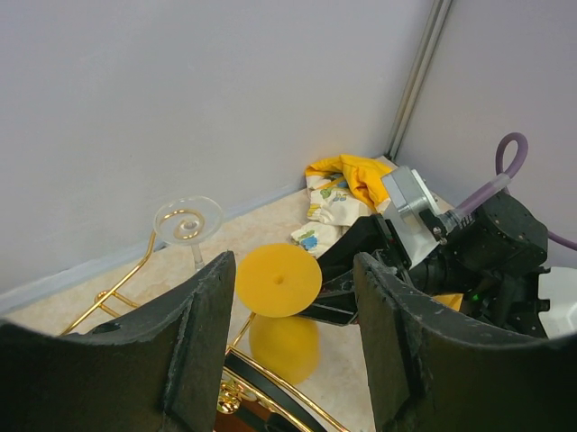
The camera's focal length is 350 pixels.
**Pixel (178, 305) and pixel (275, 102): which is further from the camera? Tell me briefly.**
Pixel (275, 102), by depth.

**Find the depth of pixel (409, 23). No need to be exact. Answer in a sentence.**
Pixel (409, 23) sits about 72 centimetres away.

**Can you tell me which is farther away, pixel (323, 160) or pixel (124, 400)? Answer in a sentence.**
Pixel (323, 160) is more distant.

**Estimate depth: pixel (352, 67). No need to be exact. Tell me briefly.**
Depth: 70 centimetres.

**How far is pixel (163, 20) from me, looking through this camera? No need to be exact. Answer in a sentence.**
I'd say 45 centimetres.

